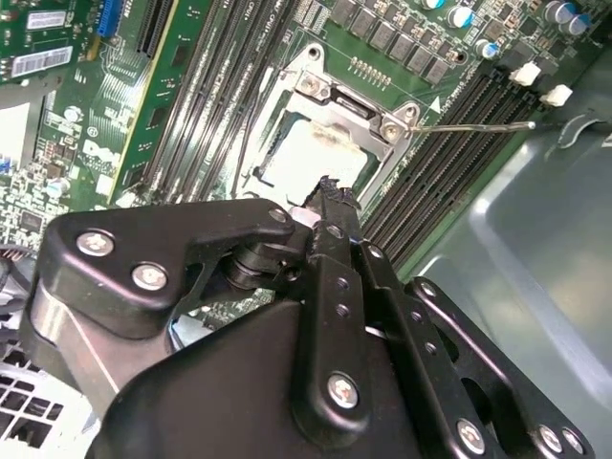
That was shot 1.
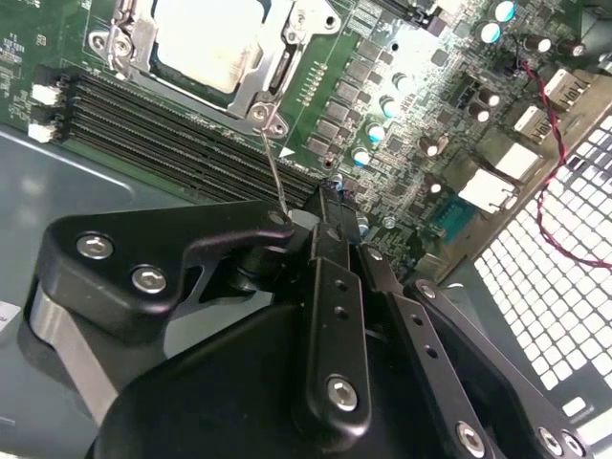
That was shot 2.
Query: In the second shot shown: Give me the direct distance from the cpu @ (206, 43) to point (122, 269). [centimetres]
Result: Point (122, 269) lies at a distance from the cpu @ (206, 43) of about 13.7 centimeters.
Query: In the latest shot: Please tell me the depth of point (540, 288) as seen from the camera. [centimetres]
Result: The camera sees point (540, 288) at a depth of 15.2 centimeters.
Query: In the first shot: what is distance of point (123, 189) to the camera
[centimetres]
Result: Point (123, 189) has a depth from the camera of 18.4 centimeters.
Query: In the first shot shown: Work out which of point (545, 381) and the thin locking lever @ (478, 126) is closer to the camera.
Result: Of point (545, 381) and the thin locking lever @ (478, 126), the one in front from the camera's view is point (545, 381).
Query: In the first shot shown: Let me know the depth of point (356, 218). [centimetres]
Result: Point (356, 218) lies at roughly 14.9 centimeters from the camera.
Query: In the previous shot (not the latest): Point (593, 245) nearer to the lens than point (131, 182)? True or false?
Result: true
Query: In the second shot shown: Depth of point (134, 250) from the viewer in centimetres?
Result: Point (134, 250) sits 7.4 centimeters from the camera.
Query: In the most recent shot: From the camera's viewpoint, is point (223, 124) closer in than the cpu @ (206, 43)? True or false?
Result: false
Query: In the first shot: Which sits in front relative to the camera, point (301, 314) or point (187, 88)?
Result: Of point (187, 88) and point (301, 314), the one nearer the lens is point (301, 314).
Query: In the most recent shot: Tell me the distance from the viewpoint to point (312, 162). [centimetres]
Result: Point (312, 162) is at a depth of 20.7 centimeters.
